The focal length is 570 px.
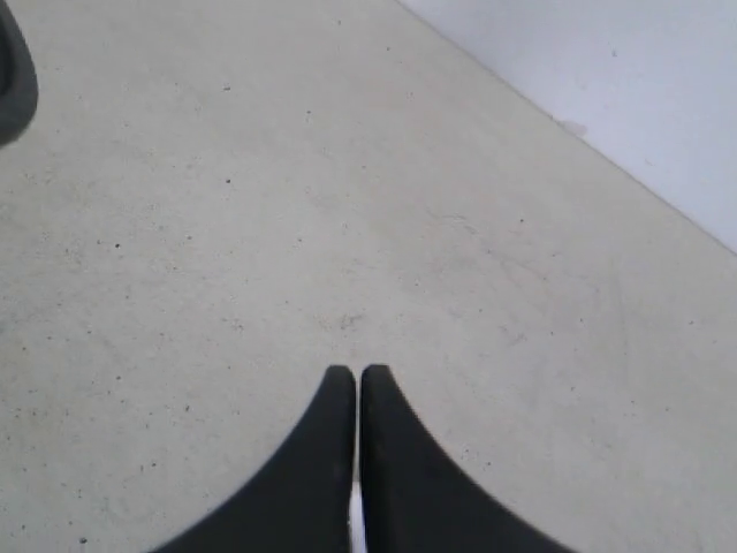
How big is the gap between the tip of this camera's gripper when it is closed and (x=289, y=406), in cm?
17.3

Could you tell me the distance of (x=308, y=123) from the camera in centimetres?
38.7

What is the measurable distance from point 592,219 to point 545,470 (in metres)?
0.193

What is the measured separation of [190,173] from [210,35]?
12.4cm

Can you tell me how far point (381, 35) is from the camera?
1.506 ft

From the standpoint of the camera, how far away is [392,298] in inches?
13.09

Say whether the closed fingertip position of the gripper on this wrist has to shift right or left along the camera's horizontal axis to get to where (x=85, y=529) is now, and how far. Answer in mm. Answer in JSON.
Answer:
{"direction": "left", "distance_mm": 114}

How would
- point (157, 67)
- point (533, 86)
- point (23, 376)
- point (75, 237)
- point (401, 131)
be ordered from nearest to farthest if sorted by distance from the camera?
point (23, 376), point (75, 237), point (157, 67), point (401, 131), point (533, 86)

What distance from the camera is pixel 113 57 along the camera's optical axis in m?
0.367

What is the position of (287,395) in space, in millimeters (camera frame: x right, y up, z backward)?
(-40, -72, -286)

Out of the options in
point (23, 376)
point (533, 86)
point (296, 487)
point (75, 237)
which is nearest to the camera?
point (296, 487)

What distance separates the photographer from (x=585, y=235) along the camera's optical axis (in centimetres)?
40.7

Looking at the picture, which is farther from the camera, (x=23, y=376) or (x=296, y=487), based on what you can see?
(x=23, y=376)

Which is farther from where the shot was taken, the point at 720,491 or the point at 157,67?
the point at 157,67

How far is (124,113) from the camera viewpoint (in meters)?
0.347

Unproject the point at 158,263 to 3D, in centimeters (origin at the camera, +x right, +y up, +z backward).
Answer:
(-11.1, -0.6, -30.3)

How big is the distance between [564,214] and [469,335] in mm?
137

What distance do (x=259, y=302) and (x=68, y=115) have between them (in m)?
0.160

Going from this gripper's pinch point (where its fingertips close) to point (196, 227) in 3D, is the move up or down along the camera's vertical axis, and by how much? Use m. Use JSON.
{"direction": "up", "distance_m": 0.046}

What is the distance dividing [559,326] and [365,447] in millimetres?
287

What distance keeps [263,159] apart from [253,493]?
30.6 cm

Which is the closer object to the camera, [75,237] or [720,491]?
[75,237]

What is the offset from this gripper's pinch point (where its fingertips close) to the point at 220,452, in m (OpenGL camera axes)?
(-0.067, -0.060, -0.143)

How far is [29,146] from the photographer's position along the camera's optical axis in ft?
1.039

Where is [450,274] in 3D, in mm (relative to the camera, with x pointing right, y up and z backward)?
(53, -14, -354)

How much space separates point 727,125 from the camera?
14.90 inches

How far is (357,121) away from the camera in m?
0.401
